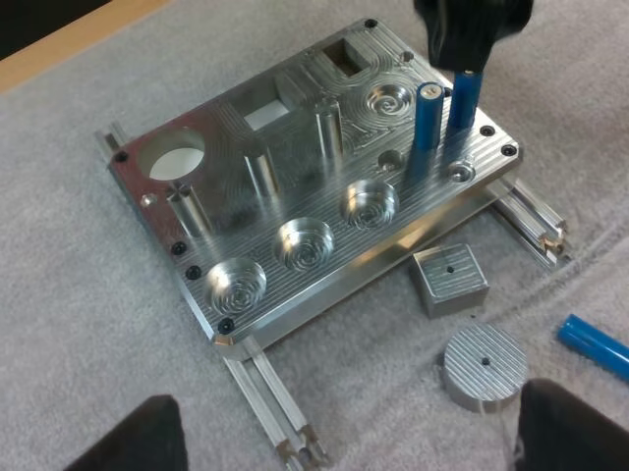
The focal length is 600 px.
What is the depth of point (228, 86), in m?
0.546
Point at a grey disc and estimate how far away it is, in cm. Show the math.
Position in the image: (486, 360)
Opposite edges: (486, 324), (486, 411)
Size in the image = 411 − 324 = 87 px
Actual size ≈ 5.4 cm
Depth = focal length × actual size / size in the image = 600 × 5.4 / 87 = 37.2 cm
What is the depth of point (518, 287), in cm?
42.2
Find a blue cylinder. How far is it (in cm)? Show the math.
Position in the image: (577, 334)
Opposite edges: (592, 358), (606, 334)
Size in the image = √((606 − 592)² + (358 − 334)²) = 28 px
Actual size ≈ 1.8 cm
Depth = focal length × actual size / size in the image = 600 × 1.8 / 28 = 38.6 cm
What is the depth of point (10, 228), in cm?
49.1
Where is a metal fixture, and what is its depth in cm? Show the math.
Position in the image: (450, 284)
Opposite edges: (416, 288), (480, 269)
Size in the image = √((480 − 416)² + (288 − 269)²) = 67 px
Actual size ≈ 4.5 cm
Depth = focal length × actual size / size in the image = 600 × 4.5 / 67 = 40.3 cm
